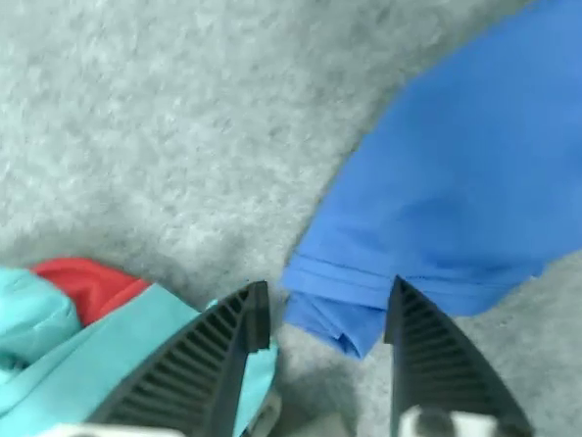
<question>Camera distance of the teal shirt at pixel (90, 345), in millimeters? Return JSON.</question>
<answer>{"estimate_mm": 198}</answer>
<question>The red shirt at pixel (86, 281) — depth, in millimeters? Return JSON.</question>
<answer>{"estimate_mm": 232}</answer>
<question>Find the depth of the point at (283, 346). I need it in millimeters. Return JSON.</question>
<answer>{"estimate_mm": 251}</answer>
<question>Is the point at (377, 337) out past 500 mm from the camera? Return JSON.</question>
<answer>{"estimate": false}</answer>
<question>Work out how far the point at (297, 365) is from the camera's viewpoint. I need it in millimeters. Return JSON.</question>
<answer>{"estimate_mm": 252}</answer>
<question>What's the depth to the blue shirt at pixel (472, 188), in millimeters? Return JSON.</question>
<answer>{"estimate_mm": 218}</answer>
<question>Straight-line distance, the teal shirt at pixel (90, 345) to the point at (100, 312), in millimeters? Return JSON.</question>
<answer>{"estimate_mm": 23}</answer>
